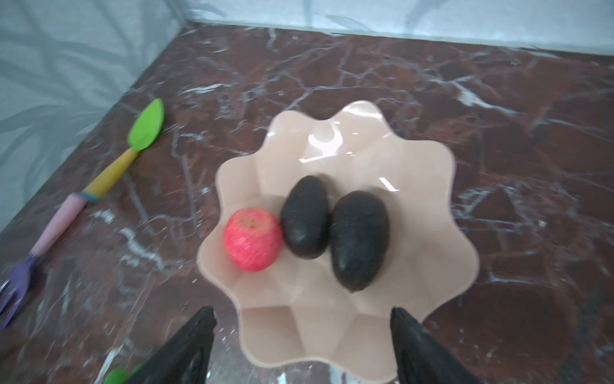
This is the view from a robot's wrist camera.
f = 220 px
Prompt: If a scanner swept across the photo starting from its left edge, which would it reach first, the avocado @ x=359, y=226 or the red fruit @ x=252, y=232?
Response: the red fruit

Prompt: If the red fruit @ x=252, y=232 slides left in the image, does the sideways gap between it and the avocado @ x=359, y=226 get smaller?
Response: no

